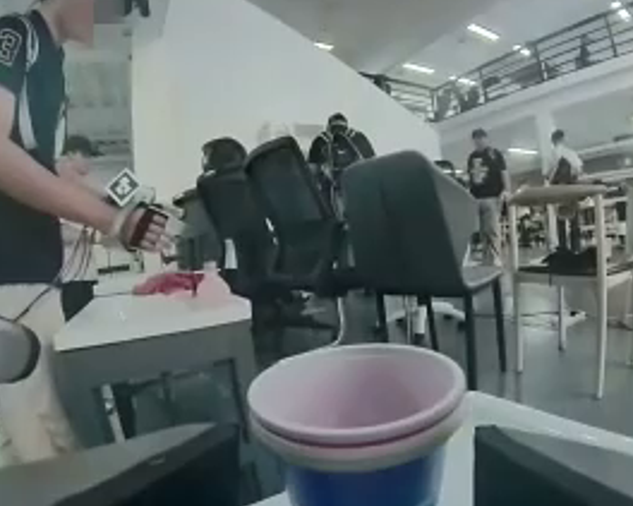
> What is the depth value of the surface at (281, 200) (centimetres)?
about 147.1 cm
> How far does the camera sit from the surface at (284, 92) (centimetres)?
about 382.1 cm
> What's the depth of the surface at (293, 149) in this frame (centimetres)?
about 124.4 cm
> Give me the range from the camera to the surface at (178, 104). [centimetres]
about 311.0 cm
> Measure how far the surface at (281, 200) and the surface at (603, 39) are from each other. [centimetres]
about 570.0 cm
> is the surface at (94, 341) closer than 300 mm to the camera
no
